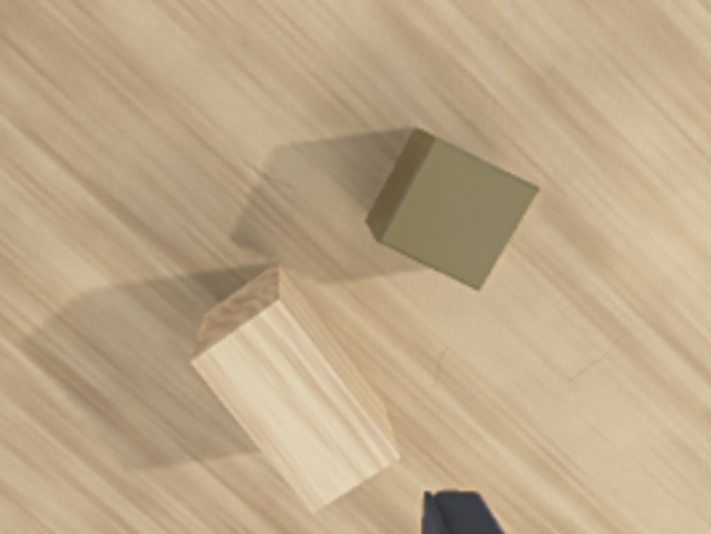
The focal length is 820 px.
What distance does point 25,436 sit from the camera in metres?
0.260

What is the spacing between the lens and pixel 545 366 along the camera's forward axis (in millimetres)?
270

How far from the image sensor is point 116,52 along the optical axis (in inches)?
9.25

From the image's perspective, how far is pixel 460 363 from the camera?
268 mm

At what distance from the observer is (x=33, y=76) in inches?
9.21

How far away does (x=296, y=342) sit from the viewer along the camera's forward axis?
21.6cm

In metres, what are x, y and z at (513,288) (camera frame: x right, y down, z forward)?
(0.048, 0.007, 0.263)

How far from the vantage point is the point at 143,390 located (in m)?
0.260

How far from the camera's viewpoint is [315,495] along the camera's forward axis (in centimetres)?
22.7

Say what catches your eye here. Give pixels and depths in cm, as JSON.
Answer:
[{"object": "block", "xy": [449, 210], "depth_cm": 22.3}]

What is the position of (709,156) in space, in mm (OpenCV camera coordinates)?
(102, -32, 259)
